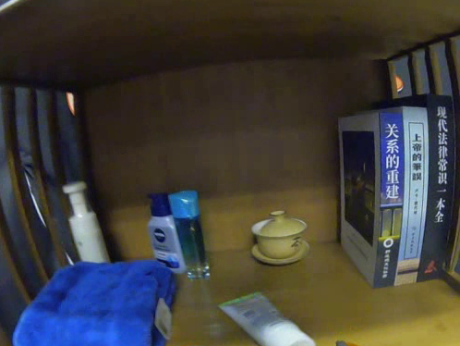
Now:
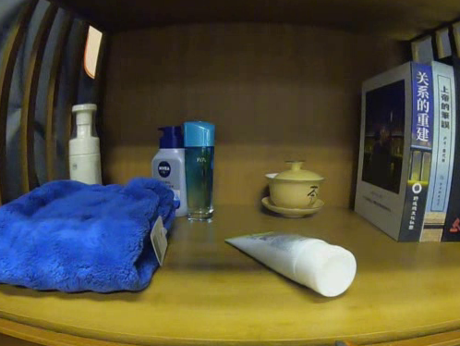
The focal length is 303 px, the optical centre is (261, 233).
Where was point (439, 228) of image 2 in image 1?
[414, 272]
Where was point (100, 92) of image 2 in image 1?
[85, 155]
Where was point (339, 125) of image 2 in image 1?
[320, 163]
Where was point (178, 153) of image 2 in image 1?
[169, 221]
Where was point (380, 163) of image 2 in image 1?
[357, 210]
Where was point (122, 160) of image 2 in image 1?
[121, 221]
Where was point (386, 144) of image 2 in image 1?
[361, 194]
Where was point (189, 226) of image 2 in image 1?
[189, 286]
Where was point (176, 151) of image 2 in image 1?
[167, 219]
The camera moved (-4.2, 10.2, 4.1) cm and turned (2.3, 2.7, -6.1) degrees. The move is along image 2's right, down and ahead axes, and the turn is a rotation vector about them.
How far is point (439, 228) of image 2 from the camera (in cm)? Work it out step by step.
Same point in image 1: (414, 272)
Lens distortion: too large to triangulate
Estimated depth ≈ 32.8 cm
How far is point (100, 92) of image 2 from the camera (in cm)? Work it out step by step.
Same point in image 1: (85, 155)
Lens distortion: too large to triangulate
Estimated depth ≈ 41.0 cm
